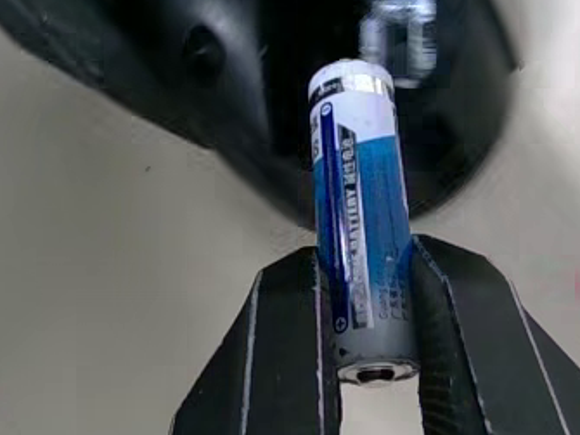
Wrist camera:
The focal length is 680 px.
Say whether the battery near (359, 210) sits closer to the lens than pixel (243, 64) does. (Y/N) Y
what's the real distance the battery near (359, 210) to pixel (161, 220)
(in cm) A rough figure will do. Just about 6 centimetres.
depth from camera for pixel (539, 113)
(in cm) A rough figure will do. 13 centimetres, roughly.
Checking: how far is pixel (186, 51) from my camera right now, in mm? I'd say 124 millimetres.
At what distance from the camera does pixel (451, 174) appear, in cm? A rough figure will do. 12 centimetres.
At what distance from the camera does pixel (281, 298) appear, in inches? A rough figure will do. I'd say 3 inches.
